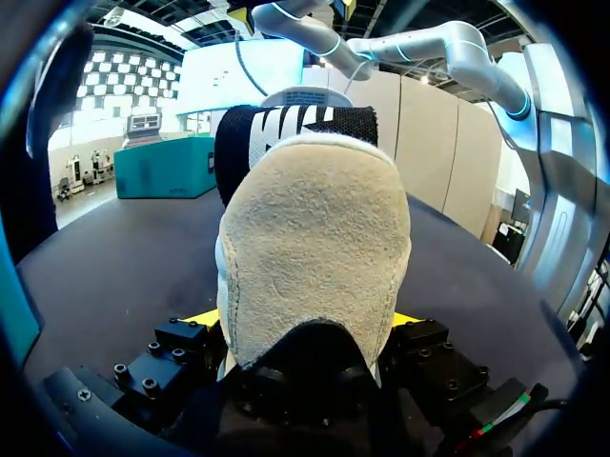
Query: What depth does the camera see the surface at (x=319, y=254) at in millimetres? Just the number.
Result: 63
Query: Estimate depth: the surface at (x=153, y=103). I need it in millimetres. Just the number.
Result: 2551
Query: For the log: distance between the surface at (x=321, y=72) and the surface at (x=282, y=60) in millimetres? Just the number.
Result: 882
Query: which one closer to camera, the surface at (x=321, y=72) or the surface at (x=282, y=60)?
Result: surface at (x=282, y=60)
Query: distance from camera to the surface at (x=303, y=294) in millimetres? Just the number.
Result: 63
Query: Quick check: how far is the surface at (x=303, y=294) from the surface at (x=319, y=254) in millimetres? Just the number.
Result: 14
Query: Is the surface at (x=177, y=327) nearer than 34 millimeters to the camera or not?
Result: nope
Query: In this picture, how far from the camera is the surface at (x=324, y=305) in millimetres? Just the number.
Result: 63
